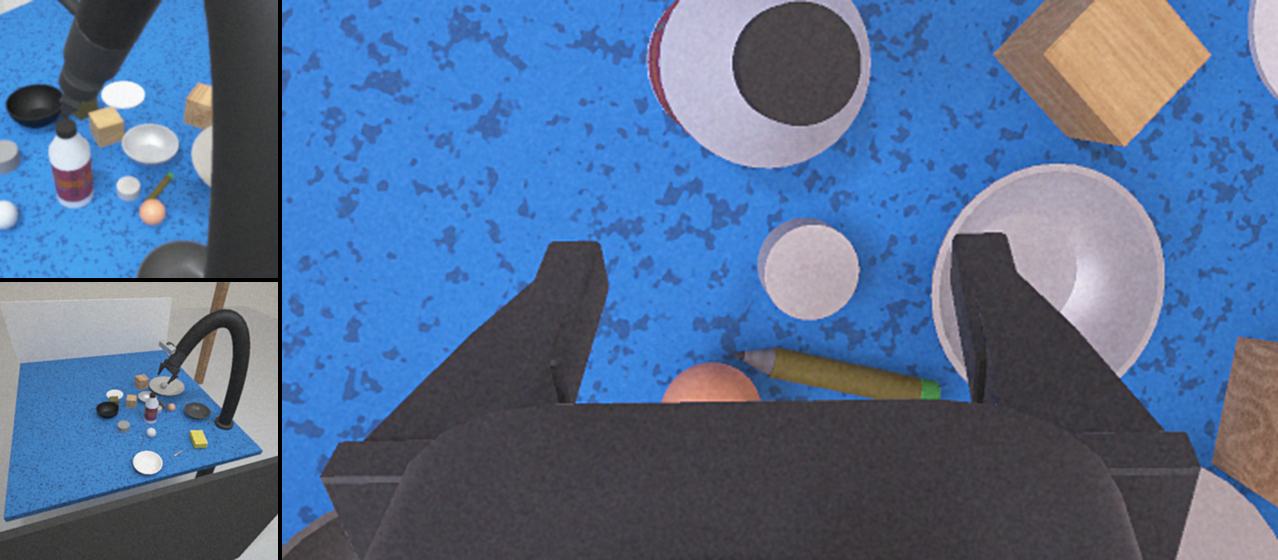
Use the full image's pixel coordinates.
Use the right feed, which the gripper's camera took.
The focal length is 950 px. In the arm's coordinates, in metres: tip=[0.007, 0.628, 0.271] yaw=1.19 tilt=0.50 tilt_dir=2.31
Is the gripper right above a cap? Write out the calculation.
Cap: at (809, 269)
Going straight down, the gripper lands at: (675, 142)
Error right in the image ≈ 0.048 m
Error up in the image ≈ -0.051 m
Image right, in the arm's axes = (cos(yaw), sin(yaw)) = (cos(1.19), sin(1.19)) = (0.372, 0.928)
Image up, in the arm's axes = (-sin(yaw), cos(yaw)) = (-0.928, 0.372)
Move = error right · image right + error up · image up = 0.048 · (0.372, 0.928) + (-0.051) · (-0.928, 0.372) = (0.065, 0.026) m
New position = tip + move = (0.007, 0.628) + (0.065, 0.026) = (0.072, 0.654) m
Distance to move = √(0.065² + 0.026²) = 0.070 m
Lined up (within 0.02 m)? 0.070 ≥ 0.02, so no
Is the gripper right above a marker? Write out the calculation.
Marker: at (839, 374)
Going straight down, the gripper lands at: (675, 142)
Error right in the image ≈ 0.061 m
Error up in the image ≈ -0.097 m
Image right, in the arm's axes = (cos(yaw), sin(yaw)) = (cos(1.19), sin(1.19)) = (0.372, 0.928)
Image up, in the arm's axes = (-sin(yaw), cos(yaw)) = (-0.928, 0.372)
Move = error right · image right + error up · image up = 0.061 · (0.372, 0.928) + (-0.097) · (-0.928, 0.372) = (0.113, 0.021) m
New position = tip + move = (0.007, 0.628) + (0.113, 0.021) = (0.120, 0.649) m
Distance to move = √(0.113² + 0.021²) = 0.115 m
Lined up (within 0.02 m)? 0.115 ≥ 0.02, so no
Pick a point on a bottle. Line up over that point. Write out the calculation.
Bottle: at (767, 64)
Going straight down, the gripper lands at: (675, 142)
Error right in the image ≈ 0.012 m
Error up in the image ≈ 0.031 m
Image right, in the arm's axes = (cos(yaw), sin(yaw)) = (cos(1.19), sin(1.19)) = (0.372, 0.928)
Image up, in the arm's axes = (-sin(yaw), cos(yaw)) = (-0.928, 0.372)
Move = error right · image right + error up · image up = 0.012 · (0.372, 0.928) + 0.031 · (-0.928, 0.372) = (-0.024, 0.023) m
New position = tip + move = (0.007, 0.628) + (-0.024, 0.023) = (-0.017, 0.651) m
Distance to move = √((-0.024)² + 0.023²) = 0.033 m
Lined up to begin with (within 0.02 m)? 0.033 ≥ 0.02, so no
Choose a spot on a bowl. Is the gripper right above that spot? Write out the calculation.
Bowl: at (1068, 256)
Going straight down, the gripper lands at: (675, 142)
Error right in the image ≈ 0.166 m
Error up in the image ≈ -0.056 m
Image right, in the arm's axes = (cos(yaw), sin(yaw)) = (cos(1.19), sin(1.19)) = (0.372, 0.928)
Image up, in the arm's axes = (-sin(yaw), cos(yaw)) = (-0.928, 0.372)
Move = error right · image right + error up · image up = 0.166 · (0.372, 0.928) + (-0.056) · (-0.928, 0.372) = (0.114, 0.133) m
New position = tip + move = (0.007, 0.628) + (0.114, 0.133) = (0.121, 0.761) m
Distance to move = √(0.114² + 0.133²) = 0.175 m
Lined up (within 0.02 m)? 0.175 ≥ 0.02, so no
